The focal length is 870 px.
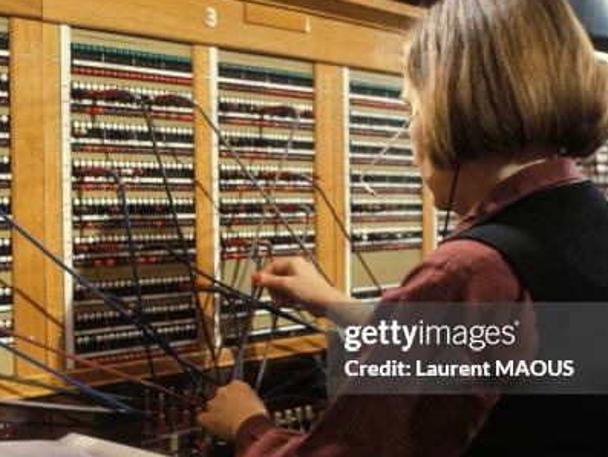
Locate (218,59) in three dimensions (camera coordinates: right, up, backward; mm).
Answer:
(-202, 398, -2045)

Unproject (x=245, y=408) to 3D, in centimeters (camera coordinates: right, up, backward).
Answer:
(-9, -28, -134)

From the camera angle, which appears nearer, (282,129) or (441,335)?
(441,335)

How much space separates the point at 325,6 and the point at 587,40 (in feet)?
3.42

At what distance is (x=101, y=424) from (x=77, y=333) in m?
0.21

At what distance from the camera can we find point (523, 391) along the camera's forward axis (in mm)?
1124

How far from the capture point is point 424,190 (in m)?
2.65

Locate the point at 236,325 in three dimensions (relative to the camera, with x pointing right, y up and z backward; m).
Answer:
(-0.16, -0.23, -2.08)

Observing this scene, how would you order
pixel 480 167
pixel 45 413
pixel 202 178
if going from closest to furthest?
pixel 480 167, pixel 45 413, pixel 202 178

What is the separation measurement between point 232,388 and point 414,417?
396mm

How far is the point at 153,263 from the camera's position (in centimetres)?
191

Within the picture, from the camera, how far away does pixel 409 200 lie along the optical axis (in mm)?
2593

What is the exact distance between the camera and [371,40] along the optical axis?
242 cm

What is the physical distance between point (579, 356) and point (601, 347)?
0.14ft

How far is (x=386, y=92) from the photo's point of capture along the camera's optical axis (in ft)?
8.26

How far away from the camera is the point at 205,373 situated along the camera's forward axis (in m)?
1.95

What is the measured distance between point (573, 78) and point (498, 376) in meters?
0.45

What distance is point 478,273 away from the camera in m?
1.09

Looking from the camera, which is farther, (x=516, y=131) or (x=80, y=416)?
(x=80, y=416)

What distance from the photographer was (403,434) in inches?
43.0

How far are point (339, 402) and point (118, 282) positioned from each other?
2.75 feet

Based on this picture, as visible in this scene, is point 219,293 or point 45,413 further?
point 219,293

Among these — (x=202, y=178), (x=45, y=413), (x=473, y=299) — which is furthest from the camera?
(x=202, y=178)
